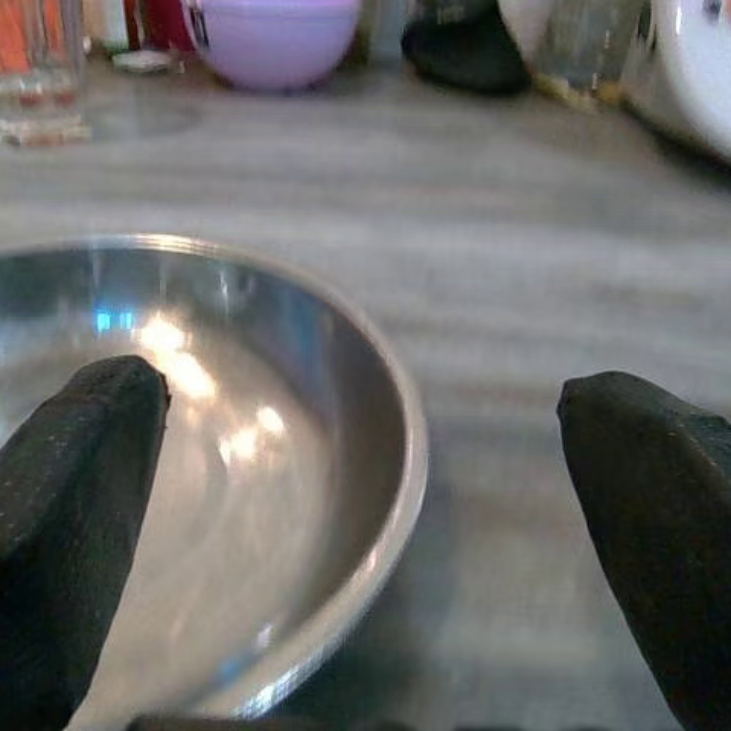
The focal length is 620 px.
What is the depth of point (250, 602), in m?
0.121
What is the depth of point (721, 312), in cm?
22.9
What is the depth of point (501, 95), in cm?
49.1
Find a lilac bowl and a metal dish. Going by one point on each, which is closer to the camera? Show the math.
Lilac bowl: at (261, 44), depth ≈ 43.6 cm
Metal dish: at (291, 483), depth ≈ 14.5 cm
Depths: 14.5 < 43.6
Closer: metal dish
